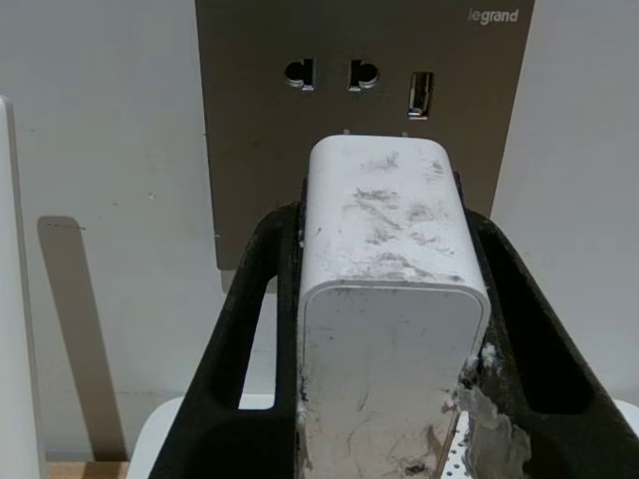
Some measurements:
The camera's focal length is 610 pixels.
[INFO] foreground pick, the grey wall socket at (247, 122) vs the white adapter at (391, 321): white adapter
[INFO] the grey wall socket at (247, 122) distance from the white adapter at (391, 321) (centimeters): 9
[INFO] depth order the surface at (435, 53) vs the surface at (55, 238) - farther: surface at (55, 238)
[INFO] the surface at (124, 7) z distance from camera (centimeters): 16
